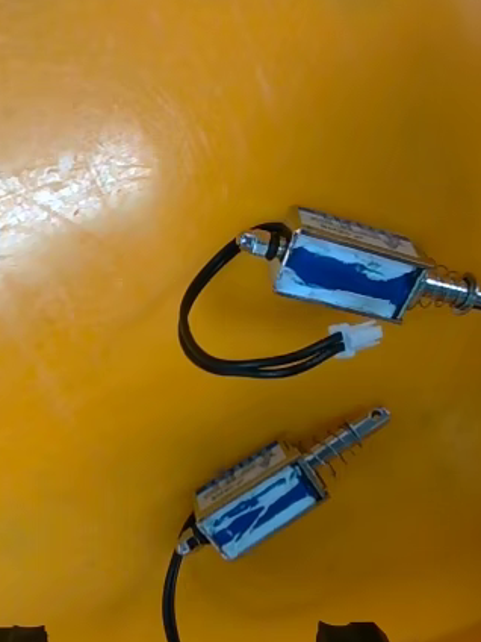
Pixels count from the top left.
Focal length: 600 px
From the look of it, pixel x=303, y=115 is 5.3 inches from the camera.
In this image, the depth of pixel x=201, y=613 is roughly 6.4 inches.
From the viewpoint of this photo, pixel x=165, y=193 is 5.3 inches away.
The distance from the camera to pixel x=365, y=270 comes out to 5.1 inches.
Pixel x=357, y=211 lies at a distance from pixel x=165, y=193 of about 1.7 inches.
The distance from the camera to pixel x=419, y=121 comes out to 5.4 inches.
Seen from the camera, pixel x=357, y=211 lies at a depth of 5.6 inches.
Pixel x=129, y=44 lies at roughly 5.0 inches from the camera.
